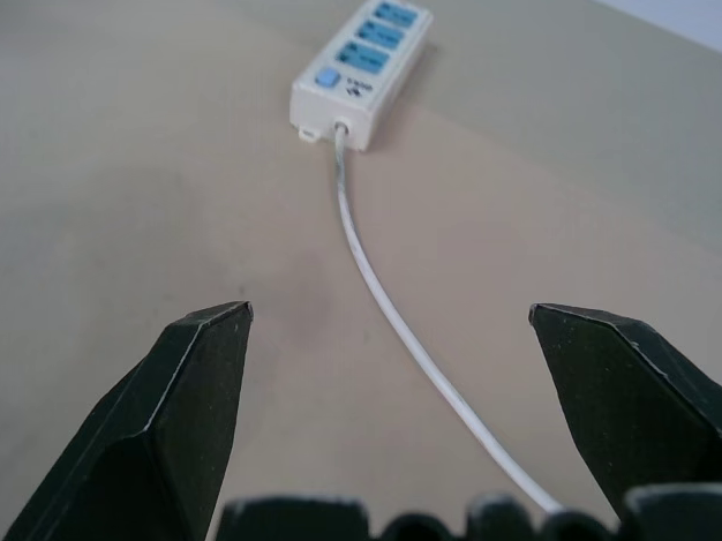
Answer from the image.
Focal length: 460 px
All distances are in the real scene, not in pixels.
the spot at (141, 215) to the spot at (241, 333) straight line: 7.7 inches
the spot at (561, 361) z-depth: 3.6 inches
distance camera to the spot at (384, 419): 8.6 inches
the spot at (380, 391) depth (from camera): 8.9 inches
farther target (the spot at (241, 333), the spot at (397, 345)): the spot at (397, 345)
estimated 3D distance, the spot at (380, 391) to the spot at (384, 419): 0.5 inches
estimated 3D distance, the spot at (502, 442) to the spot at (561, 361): 5.9 inches
